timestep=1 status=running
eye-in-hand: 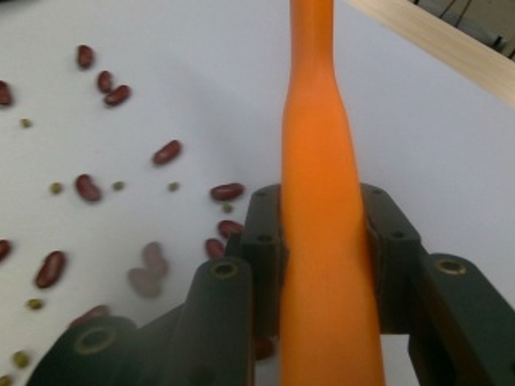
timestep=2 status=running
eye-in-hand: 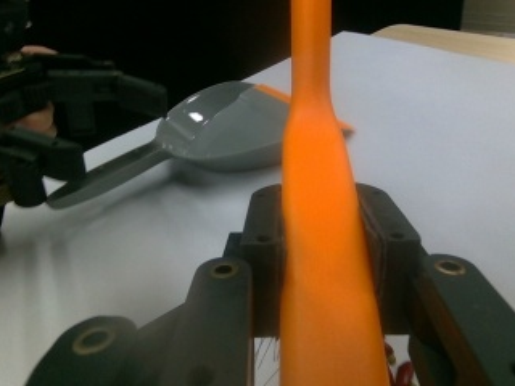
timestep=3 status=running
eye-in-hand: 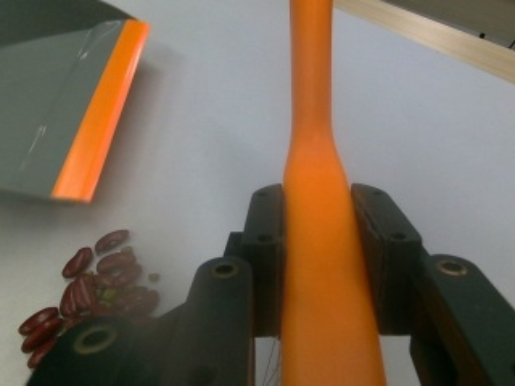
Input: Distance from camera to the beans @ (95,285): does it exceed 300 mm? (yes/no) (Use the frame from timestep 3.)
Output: No
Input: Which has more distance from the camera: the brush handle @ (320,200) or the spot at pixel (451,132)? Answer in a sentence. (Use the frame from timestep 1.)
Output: Measured from the camera, the farther of the spot at pixel (451,132) and the brush handle @ (320,200) is the spot at pixel (451,132).
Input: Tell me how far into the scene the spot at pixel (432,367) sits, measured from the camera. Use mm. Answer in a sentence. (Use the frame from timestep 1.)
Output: The range from the camera to the spot at pixel (432,367) is 64 mm.
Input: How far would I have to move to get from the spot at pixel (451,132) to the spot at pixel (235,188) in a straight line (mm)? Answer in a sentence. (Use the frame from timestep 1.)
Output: The segment joining the spot at pixel (451,132) and the spot at pixel (235,188) has a length of 142 mm.
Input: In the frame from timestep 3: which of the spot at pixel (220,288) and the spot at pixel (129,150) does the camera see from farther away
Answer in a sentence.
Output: Of the two, the spot at pixel (220,288) and the spot at pixel (129,150), the farther is the spot at pixel (129,150).
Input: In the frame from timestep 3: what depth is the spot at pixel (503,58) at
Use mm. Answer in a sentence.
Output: In camera coordinates, the spot at pixel (503,58) has a depth of 323 mm.
